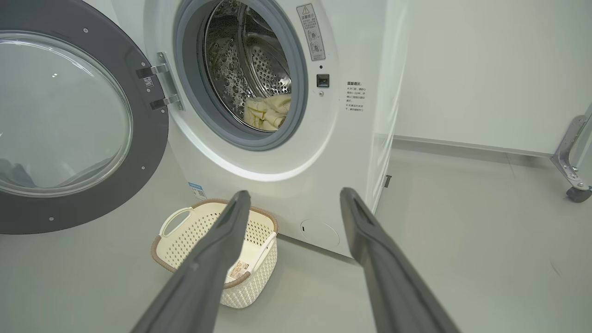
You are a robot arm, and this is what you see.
Query: Depth of pixel x=494, y=168 from the viewer? Use a full sentence.
Result: The estimated depth of pixel x=494, y=168 from the camera is 0.899 meters.
Query: Which is the more faraway one, pixel x=292, y=207 or pixel x=516, y=96? Use a full sentence.
Result: In terms of distance to the camera, between pixel x=292, y=207 and pixel x=516, y=96 the larger belongs to pixel x=516, y=96.
Query: how far between pixel x=430, y=120 and pixel x=292, y=207
Use a full sentence.
Result: Between pixel x=430, y=120 and pixel x=292, y=207, the distance is 0.718 meters.
Query: I need to know: is pixel x=514, y=52 nearer the camera than pixel x=231, y=305 is?
Result: no
Query: I want to know how far pixel x=316, y=172 is from the camera. Use a full sentence.
Result: Measured from the camera, pixel x=316, y=172 is 0.487 meters away.
Query: does the camera sit more than 1.6 meters from pixel x=430, y=120
Result: no
Query: how far is pixel x=494, y=168 from pixel x=231, y=305 in real life
Use a full sentence.
Result: Between pixel x=231, y=305 and pixel x=494, y=168, the distance is 1.062 meters.
Query: I'd like to know the distance between pixel x=316, y=172 and pixel x=514, y=52. Use a full sentence.
Result: Pixel x=316, y=172 and pixel x=514, y=52 are 0.810 meters apart.
